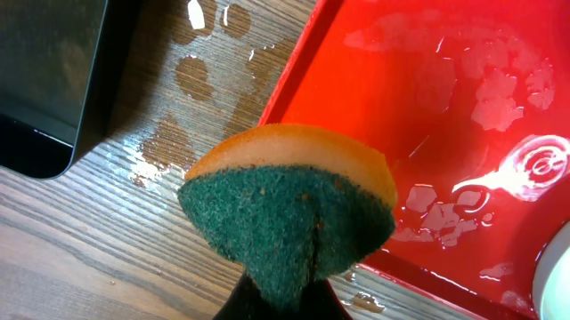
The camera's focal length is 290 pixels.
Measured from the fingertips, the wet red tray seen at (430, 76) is fifteen centimetres away.
